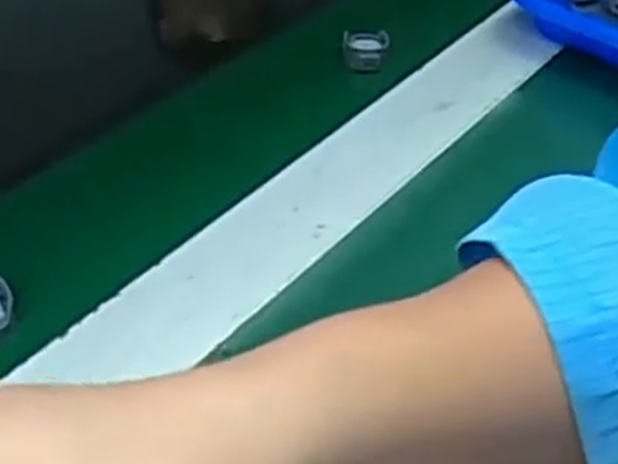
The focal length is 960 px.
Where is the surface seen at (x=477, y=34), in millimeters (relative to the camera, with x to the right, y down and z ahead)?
(94, -110, 537)

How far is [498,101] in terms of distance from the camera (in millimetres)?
494

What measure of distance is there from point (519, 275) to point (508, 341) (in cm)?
2.2

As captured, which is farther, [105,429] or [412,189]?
[412,189]

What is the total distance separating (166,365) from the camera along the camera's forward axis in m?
0.364

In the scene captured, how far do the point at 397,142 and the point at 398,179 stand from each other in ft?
0.079

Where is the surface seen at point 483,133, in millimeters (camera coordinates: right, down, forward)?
(86, -48, 475)

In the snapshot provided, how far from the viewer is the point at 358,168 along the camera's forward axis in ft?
1.449

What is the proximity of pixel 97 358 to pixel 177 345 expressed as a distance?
0.100 feet

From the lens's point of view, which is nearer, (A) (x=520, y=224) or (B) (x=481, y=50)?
(A) (x=520, y=224)

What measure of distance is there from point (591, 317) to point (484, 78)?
11.04 inches

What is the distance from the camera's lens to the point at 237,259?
15.66 inches

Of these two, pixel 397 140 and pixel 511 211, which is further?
pixel 397 140

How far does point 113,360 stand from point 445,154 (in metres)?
0.191

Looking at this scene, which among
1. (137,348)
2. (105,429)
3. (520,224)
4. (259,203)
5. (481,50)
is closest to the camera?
(105,429)

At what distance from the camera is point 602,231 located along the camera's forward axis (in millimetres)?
267

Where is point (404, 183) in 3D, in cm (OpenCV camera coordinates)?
(4.4, -2.3, 44.4)

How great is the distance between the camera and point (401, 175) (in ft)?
1.468

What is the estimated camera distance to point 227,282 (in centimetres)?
39.0

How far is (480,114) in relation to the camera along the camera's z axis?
19.17 inches

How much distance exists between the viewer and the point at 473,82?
19.84 inches

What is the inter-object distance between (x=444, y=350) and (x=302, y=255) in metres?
0.178

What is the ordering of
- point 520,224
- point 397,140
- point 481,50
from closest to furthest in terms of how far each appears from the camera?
point 520,224 < point 397,140 < point 481,50
